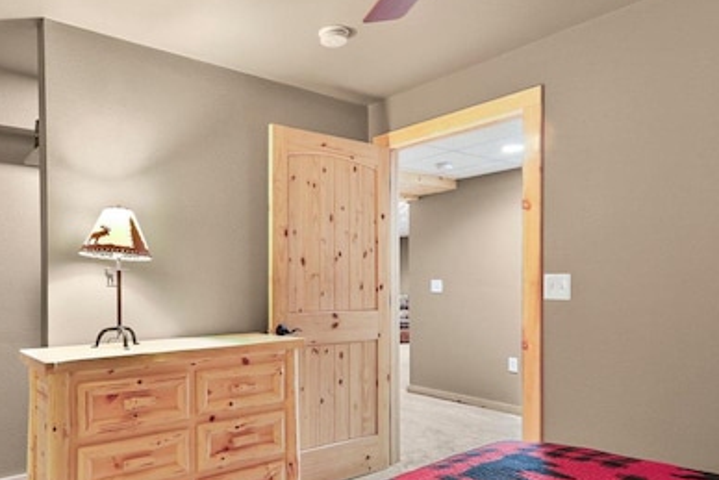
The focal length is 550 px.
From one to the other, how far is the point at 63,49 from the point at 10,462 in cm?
234

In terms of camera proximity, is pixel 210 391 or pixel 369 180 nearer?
pixel 210 391

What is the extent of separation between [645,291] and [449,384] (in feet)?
11.3

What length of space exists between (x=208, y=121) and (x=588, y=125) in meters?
1.97

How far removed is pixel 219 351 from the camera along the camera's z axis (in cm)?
243

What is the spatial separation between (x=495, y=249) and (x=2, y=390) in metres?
4.46

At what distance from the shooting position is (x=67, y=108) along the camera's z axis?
249 cm

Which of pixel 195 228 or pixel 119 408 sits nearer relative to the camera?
pixel 119 408

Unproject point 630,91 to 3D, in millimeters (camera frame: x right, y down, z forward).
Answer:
(1224, -673, 2834)

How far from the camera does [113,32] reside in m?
2.63

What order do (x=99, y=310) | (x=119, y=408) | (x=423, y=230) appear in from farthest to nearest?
(x=423, y=230), (x=99, y=310), (x=119, y=408)

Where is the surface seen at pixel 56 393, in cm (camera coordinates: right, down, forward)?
(-114, 58, 189)

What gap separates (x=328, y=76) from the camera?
11.3 ft

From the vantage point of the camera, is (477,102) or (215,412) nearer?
(215,412)

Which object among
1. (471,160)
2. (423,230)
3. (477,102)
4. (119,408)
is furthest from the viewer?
(423,230)

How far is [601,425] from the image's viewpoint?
2795mm

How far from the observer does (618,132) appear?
9.38ft

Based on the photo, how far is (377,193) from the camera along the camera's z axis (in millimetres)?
3788

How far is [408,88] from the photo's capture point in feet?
12.3

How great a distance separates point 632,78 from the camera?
9.29ft

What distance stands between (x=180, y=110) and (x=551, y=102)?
1.96 metres

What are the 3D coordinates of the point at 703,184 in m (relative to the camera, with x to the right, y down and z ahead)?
(1.42, -0.22, 2.60)

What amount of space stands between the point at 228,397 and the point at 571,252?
1.85 metres
